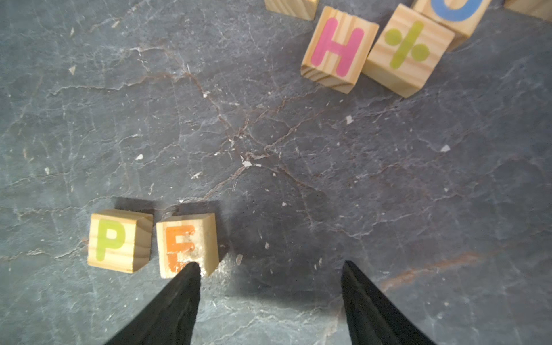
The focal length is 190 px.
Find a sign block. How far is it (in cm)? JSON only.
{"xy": [412, 42], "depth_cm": 9.6}
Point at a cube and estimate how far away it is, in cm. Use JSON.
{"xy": [458, 15], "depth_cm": 9.4}
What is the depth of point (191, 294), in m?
0.084
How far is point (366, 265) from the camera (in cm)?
11.0
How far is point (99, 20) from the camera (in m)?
0.131
